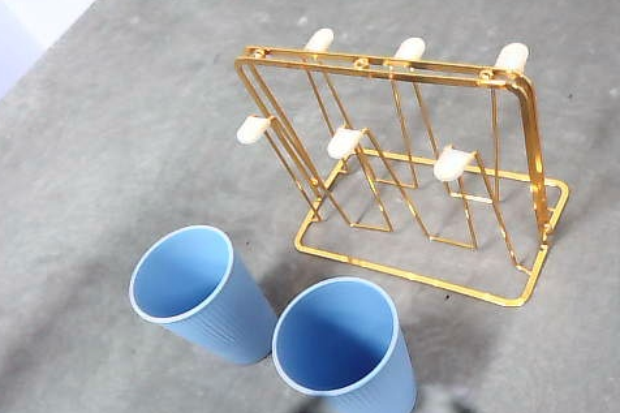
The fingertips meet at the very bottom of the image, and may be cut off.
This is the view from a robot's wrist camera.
**Question:** What's the sideways correction so the jaws line up with the ribbed blue plastic cup near (341, 352)? Roughly is fine.
**Answer:** left by 4 centimeters

**Question:** Measured only along the gripper's pointing direction, how far away from the fingertips is the ribbed blue plastic cup near (341, 352)? Roughly is fine.
**Answer:** 27 centimeters

